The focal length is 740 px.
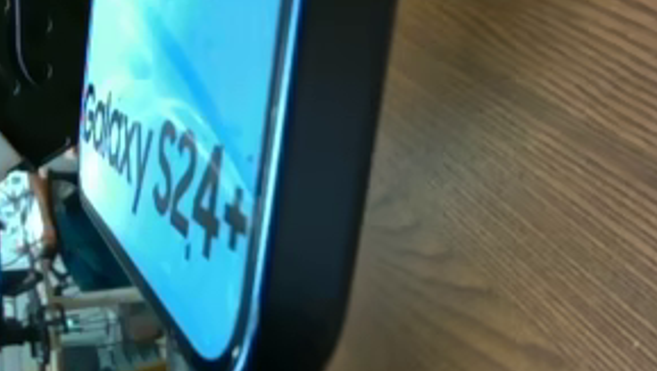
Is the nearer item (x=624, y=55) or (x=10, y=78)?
(x=10, y=78)

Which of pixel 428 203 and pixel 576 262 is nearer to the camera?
pixel 576 262

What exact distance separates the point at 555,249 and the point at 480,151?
0.06 metres

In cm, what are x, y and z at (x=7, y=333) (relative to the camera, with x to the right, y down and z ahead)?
(-122.9, 56.8, 268.1)

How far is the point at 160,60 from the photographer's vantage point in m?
0.07

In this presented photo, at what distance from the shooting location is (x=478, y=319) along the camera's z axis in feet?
1.18

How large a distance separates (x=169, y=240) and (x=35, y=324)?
2.93 meters

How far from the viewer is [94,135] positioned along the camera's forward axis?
103 mm

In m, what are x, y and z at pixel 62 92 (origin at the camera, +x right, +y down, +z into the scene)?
(-0.079, -0.028, 0.212)

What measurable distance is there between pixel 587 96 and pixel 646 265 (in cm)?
6.5

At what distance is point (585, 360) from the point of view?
30.1 cm

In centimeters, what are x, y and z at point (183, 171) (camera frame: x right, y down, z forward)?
(-1.3, -0.1, 6.4)

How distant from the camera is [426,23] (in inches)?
15.08

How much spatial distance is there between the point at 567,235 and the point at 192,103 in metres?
0.27

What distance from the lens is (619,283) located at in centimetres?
28.5

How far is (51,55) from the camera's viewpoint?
0.20 metres

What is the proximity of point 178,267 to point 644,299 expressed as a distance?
24.5cm

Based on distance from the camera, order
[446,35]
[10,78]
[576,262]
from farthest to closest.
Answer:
[446,35]
[576,262]
[10,78]

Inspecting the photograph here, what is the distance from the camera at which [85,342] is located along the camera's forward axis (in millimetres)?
3216

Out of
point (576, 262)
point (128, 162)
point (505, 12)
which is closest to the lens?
point (128, 162)

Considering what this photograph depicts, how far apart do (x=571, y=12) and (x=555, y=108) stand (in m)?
0.04

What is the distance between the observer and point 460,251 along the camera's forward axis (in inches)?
14.50

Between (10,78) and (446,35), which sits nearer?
(10,78)
